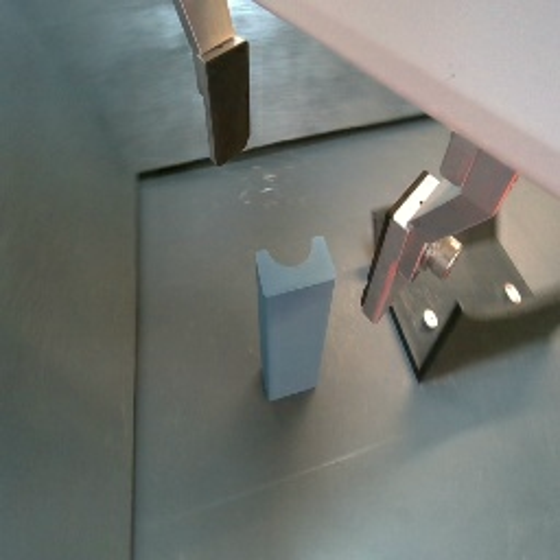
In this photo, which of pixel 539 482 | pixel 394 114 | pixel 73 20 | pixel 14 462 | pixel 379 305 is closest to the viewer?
pixel 379 305

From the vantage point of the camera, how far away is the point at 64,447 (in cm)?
19.6

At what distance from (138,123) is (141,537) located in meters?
0.282

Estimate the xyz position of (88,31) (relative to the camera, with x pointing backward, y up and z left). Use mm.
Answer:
(-333, 185, 181)

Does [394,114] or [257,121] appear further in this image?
[394,114]

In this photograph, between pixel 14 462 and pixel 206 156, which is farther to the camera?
pixel 206 156

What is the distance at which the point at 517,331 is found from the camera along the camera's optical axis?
241mm

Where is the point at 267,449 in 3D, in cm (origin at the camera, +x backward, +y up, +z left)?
(-23.5, -8.6, 0.4)

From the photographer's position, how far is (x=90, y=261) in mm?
264

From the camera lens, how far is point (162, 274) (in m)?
0.304

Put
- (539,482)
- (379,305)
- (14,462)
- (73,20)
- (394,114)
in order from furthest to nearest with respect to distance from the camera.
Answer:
(394,114), (73,20), (539,482), (14,462), (379,305)

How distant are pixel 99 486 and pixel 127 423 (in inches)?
1.43

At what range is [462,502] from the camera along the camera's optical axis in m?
0.219

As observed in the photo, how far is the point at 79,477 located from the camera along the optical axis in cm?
19.6

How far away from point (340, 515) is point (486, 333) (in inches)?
5.19

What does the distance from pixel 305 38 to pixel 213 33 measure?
0.943ft

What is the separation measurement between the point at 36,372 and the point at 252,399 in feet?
0.451

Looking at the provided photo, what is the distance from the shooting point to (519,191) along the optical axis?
0.350m

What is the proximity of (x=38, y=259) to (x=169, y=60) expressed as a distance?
20.3cm

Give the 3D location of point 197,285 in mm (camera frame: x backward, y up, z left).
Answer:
(-299, -2, 66)

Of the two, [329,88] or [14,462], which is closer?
[14,462]

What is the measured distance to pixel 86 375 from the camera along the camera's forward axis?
8.80 inches

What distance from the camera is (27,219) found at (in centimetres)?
23.7
